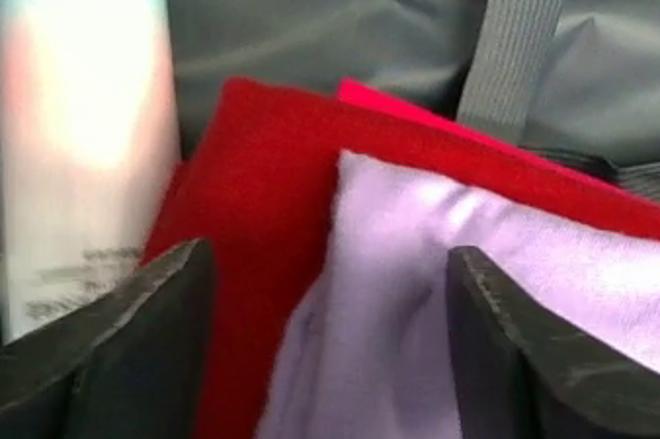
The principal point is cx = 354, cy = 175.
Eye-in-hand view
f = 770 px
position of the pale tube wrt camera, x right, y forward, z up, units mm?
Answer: (-65, 184, 27)
